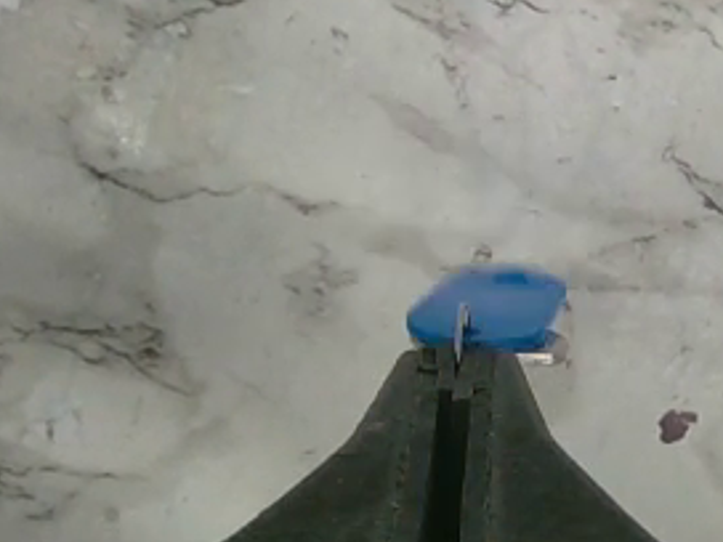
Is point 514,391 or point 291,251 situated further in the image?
point 291,251

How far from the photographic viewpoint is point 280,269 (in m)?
0.233

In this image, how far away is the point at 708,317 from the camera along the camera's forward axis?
0.226 m

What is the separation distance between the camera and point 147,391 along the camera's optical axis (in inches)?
9.63

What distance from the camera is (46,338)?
24.3 centimetres

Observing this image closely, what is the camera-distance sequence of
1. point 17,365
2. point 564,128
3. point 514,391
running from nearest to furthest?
point 514,391
point 564,128
point 17,365

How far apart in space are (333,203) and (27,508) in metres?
0.104

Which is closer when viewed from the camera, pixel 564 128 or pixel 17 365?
pixel 564 128

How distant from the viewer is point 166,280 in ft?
0.775

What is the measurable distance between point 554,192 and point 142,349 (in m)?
0.098

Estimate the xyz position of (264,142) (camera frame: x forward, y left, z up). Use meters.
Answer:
(0.225, 0.020, 0.027)

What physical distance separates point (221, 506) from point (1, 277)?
0.234 feet

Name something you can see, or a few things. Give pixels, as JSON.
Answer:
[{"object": "blue-headed key", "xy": [487, 306]}]

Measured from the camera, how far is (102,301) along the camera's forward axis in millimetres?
239

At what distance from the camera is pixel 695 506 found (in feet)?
0.789

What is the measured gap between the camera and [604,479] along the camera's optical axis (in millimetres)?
241

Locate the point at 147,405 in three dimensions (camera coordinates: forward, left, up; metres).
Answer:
(0.246, 0.047, -0.030)

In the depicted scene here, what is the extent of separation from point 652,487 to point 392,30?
0.121 m
